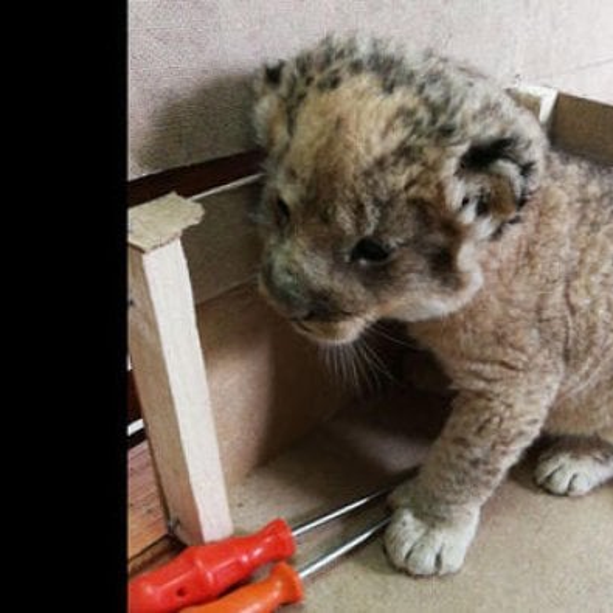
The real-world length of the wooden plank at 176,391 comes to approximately 0.16 m.
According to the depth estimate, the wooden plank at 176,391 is 0.58 m from the camera.
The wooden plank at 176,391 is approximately 0.03 m in width.
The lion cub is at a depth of 0.60 m.
